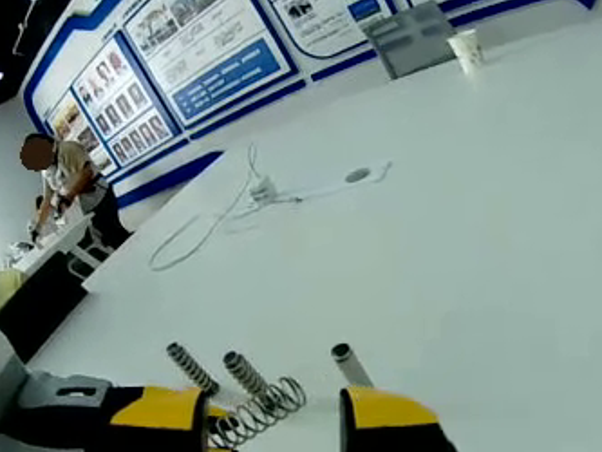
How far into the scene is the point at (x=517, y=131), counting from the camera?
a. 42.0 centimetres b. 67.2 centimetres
a
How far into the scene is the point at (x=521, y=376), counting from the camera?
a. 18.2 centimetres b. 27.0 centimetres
a
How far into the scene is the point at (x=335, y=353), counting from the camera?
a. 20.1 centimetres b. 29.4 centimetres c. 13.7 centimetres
a
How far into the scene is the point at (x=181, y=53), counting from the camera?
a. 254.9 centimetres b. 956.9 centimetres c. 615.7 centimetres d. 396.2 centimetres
a
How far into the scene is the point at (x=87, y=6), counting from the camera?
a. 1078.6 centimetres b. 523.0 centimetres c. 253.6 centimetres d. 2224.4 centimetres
c
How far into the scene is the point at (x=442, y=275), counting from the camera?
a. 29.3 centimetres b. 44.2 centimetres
a
